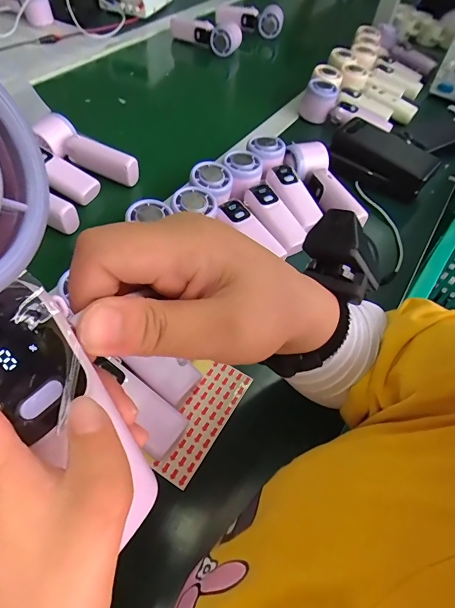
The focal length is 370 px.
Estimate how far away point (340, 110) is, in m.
0.656
